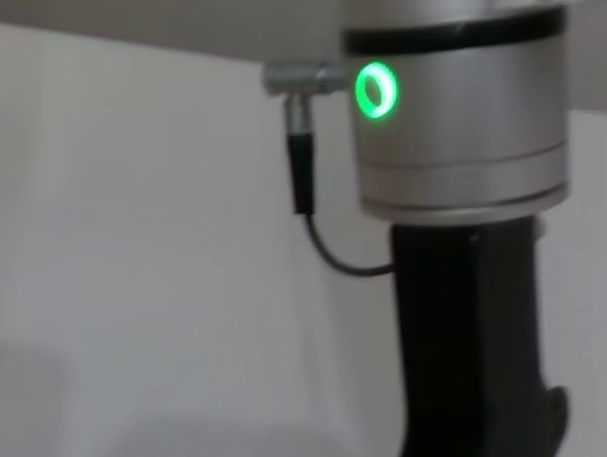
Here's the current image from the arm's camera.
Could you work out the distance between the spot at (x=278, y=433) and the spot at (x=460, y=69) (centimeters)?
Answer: 26.8cm
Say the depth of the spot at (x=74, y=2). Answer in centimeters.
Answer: 141.7cm
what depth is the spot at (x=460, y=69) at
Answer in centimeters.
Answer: 28.0cm
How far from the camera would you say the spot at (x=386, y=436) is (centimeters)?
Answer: 51.1cm
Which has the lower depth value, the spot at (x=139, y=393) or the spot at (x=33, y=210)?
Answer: The spot at (x=139, y=393)
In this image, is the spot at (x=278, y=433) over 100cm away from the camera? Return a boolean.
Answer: False
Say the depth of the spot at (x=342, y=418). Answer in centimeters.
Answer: 51.3cm
